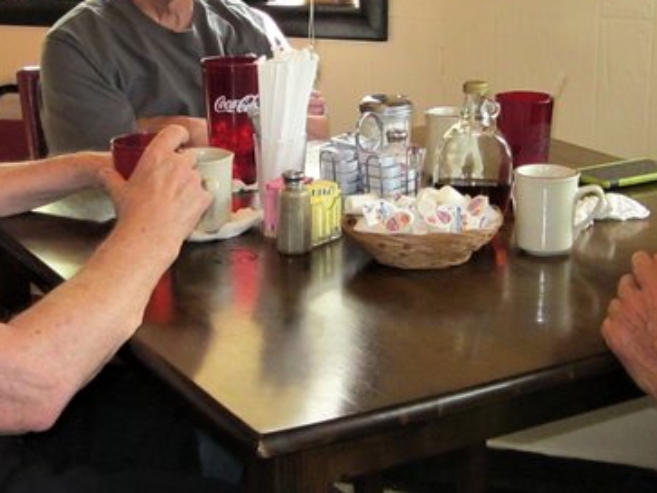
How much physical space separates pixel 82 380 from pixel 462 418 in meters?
0.40

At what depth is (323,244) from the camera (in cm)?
160

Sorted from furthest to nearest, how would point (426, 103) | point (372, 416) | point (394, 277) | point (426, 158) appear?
point (426, 103) > point (426, 158) > point (394, 277) > point (372, 416)

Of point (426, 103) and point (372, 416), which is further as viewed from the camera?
point (426, 103)

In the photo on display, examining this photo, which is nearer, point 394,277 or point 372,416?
point 372,416

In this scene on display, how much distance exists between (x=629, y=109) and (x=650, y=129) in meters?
0.07

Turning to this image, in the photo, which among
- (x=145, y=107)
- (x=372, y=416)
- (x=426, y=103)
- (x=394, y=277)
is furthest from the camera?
(x=426, y=103)

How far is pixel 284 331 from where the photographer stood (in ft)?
4.25

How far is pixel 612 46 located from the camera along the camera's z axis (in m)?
2.61

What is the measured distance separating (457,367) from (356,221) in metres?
0.39

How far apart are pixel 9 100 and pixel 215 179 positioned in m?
1.79

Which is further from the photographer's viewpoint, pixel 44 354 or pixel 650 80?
pixel 650 80

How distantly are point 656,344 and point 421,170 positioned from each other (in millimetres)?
676

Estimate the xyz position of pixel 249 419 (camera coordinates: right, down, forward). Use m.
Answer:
(-0.07, 0.16, 1.08)

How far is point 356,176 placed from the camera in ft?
5.76

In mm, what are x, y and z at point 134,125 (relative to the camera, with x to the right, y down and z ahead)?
(-369, -231, 2177)

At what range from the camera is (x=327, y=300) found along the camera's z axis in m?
1.40

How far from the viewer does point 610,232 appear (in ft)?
5.48

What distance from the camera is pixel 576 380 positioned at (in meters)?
1.24

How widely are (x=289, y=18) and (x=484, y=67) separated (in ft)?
1.71

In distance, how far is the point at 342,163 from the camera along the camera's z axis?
5.74 ft

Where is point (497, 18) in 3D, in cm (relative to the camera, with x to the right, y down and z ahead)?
(40, -54, 268)

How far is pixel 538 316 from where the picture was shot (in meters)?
1.35
